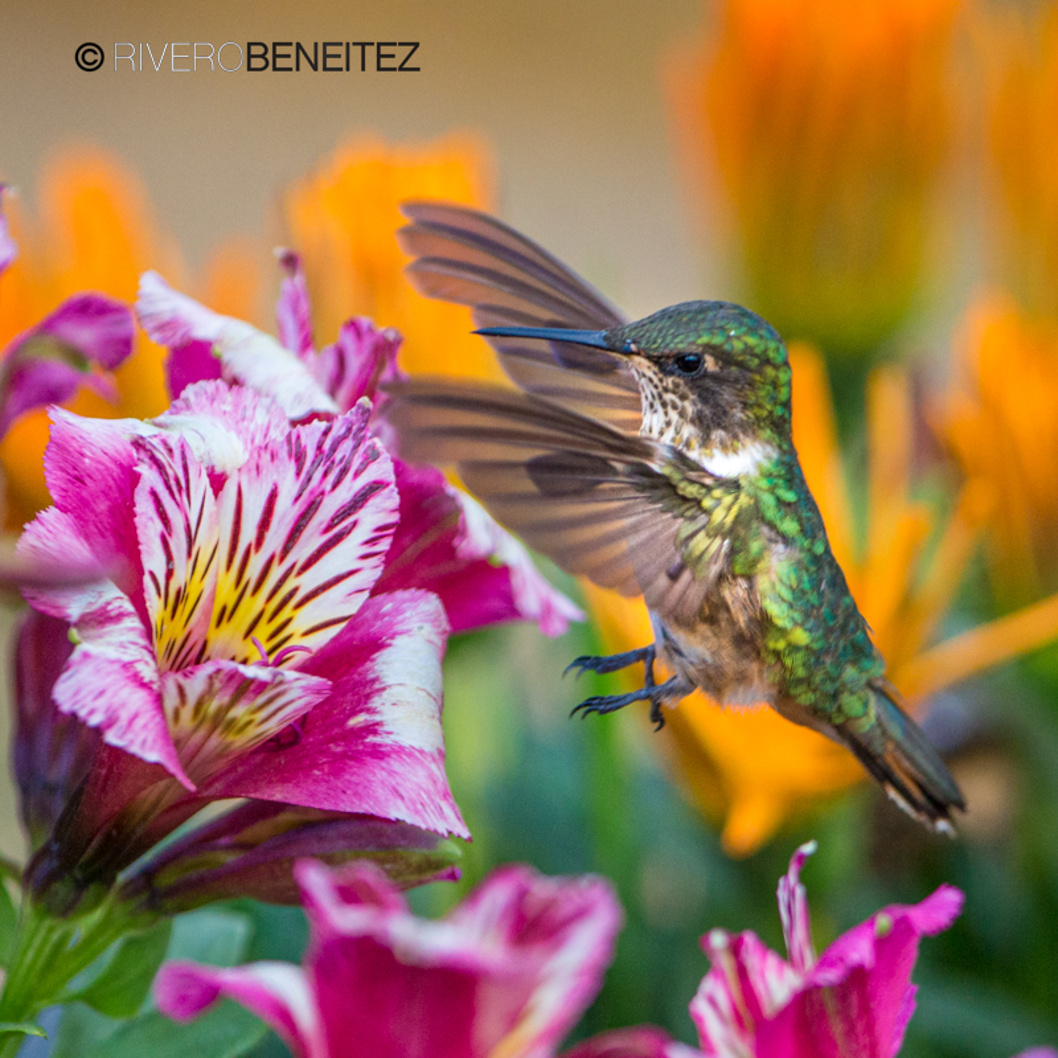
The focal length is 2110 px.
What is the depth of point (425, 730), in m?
0.181
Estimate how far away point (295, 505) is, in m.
0.182
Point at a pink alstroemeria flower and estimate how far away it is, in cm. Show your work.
Location: (233, 628)
Edges: (201, 386), (261, 799)
Span in pixels = sqrt((261 - 201)**2 + (799 - 386)**2) = 417 px
Actual span ~ 3.6 cm
Distance = focal length * actual span / span in pixels = 2110 * 3.6 / 417 = 18.2 cm
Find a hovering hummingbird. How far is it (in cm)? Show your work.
Location: (657, 487)
Edges: (404, 206), (948, 831)
Span in pixels = sqrt((948 - 404)**2 + (831 - 206)**2) = 829 px
Actual span ~ 8.9 cm
Distance = focal length * actual span / span in pixels = 2110 * 8.9 / 829 = 22.7 cm
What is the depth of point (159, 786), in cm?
18.5
